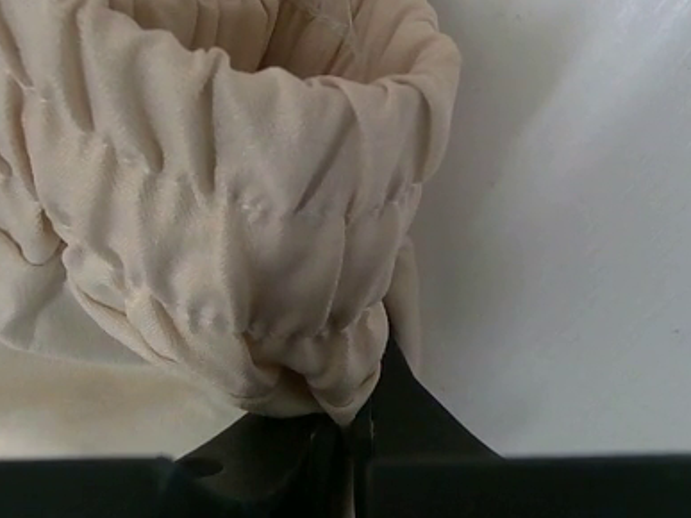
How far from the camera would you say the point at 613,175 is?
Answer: 4.6 in.
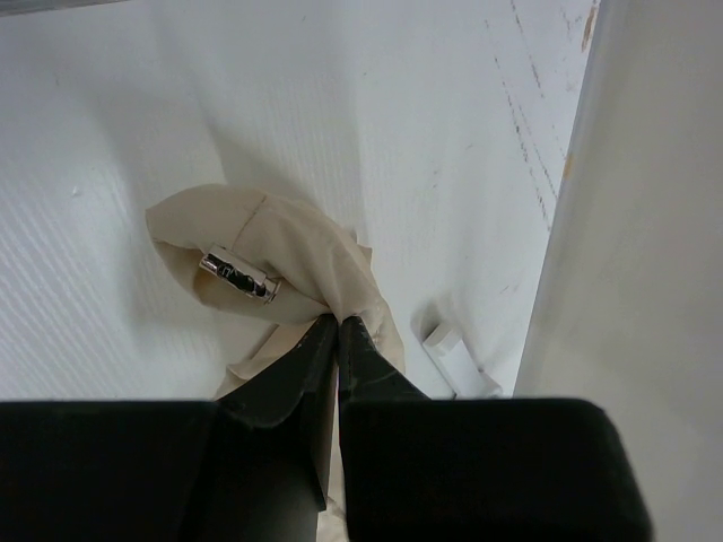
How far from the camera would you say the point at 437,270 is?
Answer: 14.5 in.
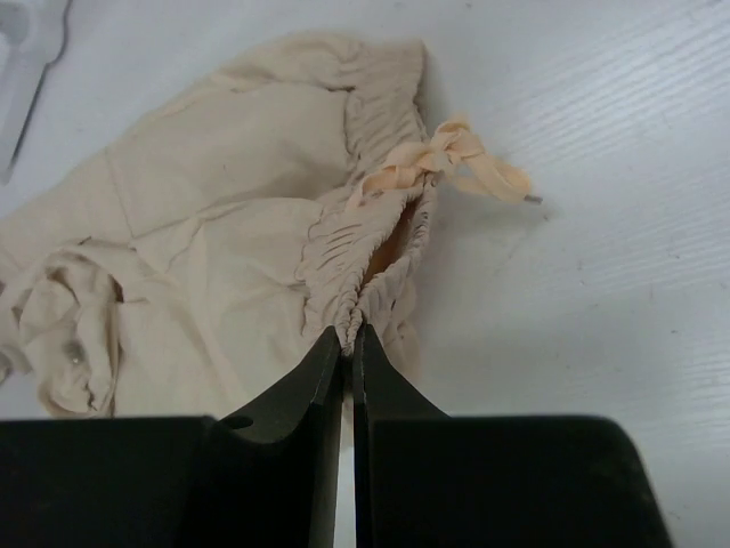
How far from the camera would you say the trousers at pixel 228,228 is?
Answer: 12.5 in.
